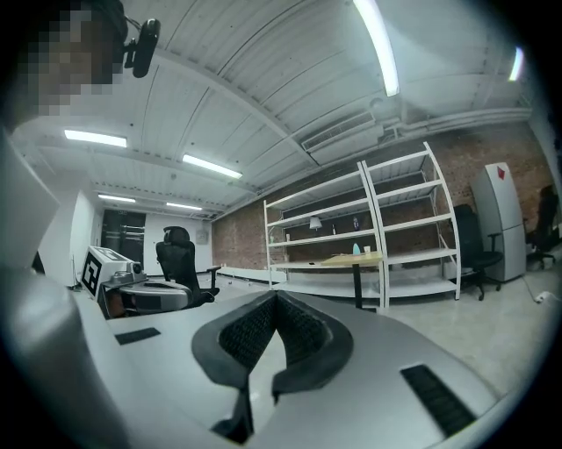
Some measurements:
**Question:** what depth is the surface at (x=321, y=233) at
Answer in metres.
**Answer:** 2.613

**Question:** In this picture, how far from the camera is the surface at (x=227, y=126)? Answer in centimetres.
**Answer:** 180.3

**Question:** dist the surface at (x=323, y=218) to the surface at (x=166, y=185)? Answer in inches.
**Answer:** 166.0

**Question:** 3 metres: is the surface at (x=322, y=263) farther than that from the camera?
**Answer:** nope

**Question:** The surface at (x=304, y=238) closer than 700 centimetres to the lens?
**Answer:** yep

